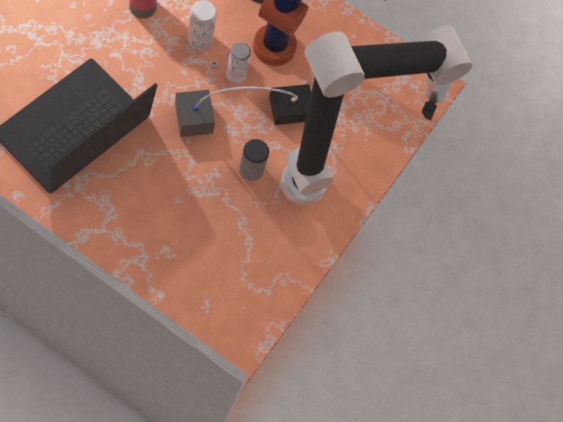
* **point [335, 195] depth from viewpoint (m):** 2.78
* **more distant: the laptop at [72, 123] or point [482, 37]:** point [482, 37]
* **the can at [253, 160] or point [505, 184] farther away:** point [505, 184]
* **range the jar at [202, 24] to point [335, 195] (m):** 0.56
